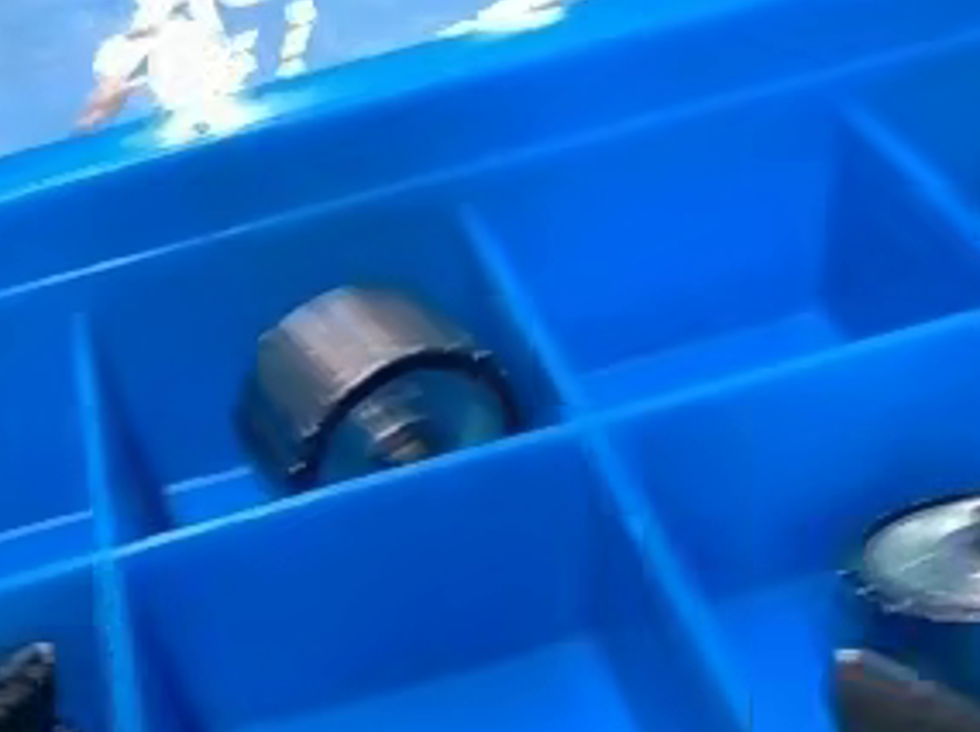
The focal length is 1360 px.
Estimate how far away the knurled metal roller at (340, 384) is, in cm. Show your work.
Physical span: about 3.4 cm
Endpoints: (237, 411), (483, 347)
Span in pixels = sqrt((483 - 237)^2 + (411 - 347)^2) = 254 px
Distance from the camera = focal length * physical span / span in pixels = 1360 * 3.4 / 254 = 18.2 cm
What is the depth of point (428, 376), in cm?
16.9
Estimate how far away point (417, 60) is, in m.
0.18
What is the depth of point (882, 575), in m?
0.15
